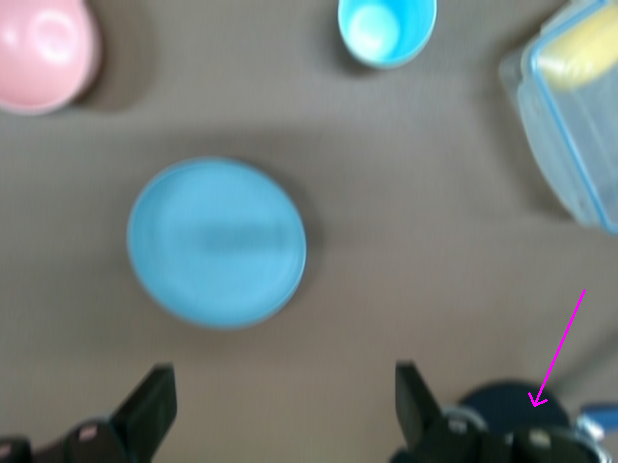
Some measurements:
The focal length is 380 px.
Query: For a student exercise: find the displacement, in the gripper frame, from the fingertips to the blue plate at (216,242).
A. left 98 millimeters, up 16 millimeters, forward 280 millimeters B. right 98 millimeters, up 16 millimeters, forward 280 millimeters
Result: A
